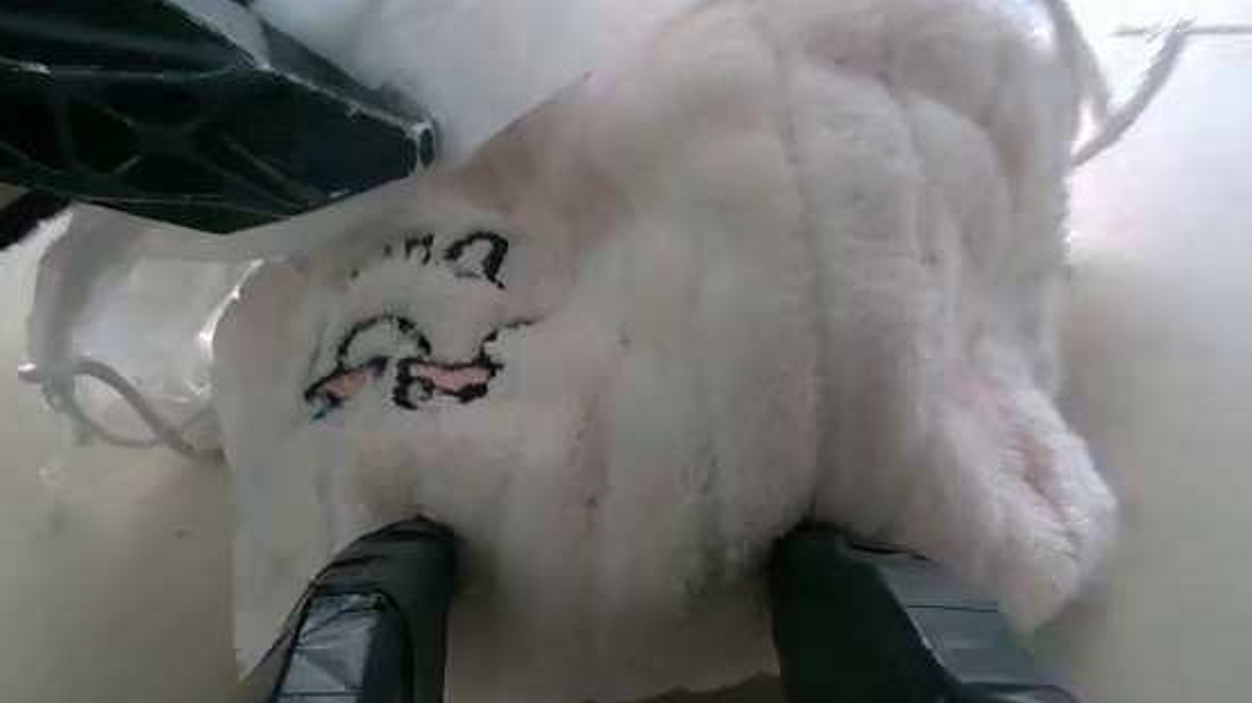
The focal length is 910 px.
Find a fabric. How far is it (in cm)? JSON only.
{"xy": [731, 298], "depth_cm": 8.6}
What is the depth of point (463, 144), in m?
0.113
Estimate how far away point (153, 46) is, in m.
0.104
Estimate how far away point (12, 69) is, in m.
0.105
